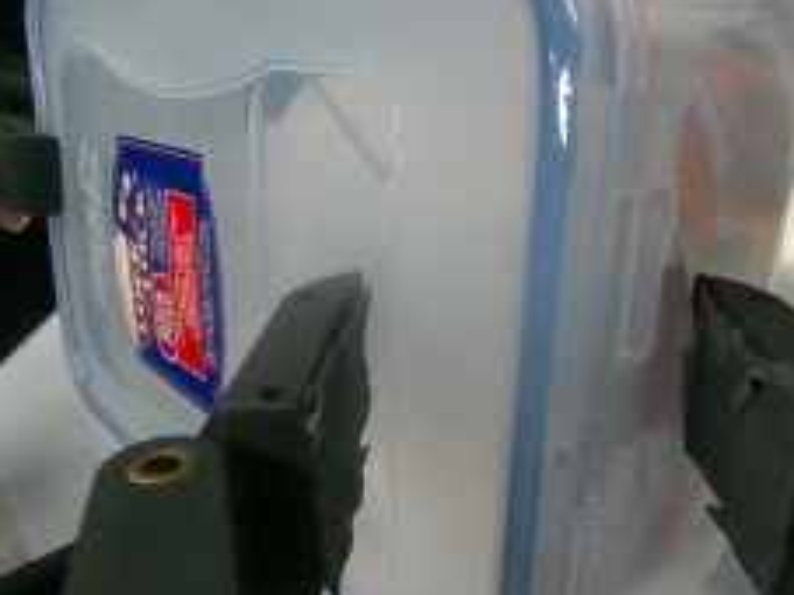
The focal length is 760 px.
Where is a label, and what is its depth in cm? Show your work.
Pixel: (169, 267)
Endpoints: (157, 145), (181, 392)
Size in pixels = √((181 − 157)² + (392 − 145)²) = 248 px
Physical size ≈ 5.9 cm
Distance = focal length × physical size / size in pixels = 760 × 5.9 / 248 = 18.1 cm
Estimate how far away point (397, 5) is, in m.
0.087
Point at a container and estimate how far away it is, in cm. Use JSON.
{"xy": [410, 285], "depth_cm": 9.5}
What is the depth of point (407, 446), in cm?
10.2
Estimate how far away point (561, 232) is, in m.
0.078
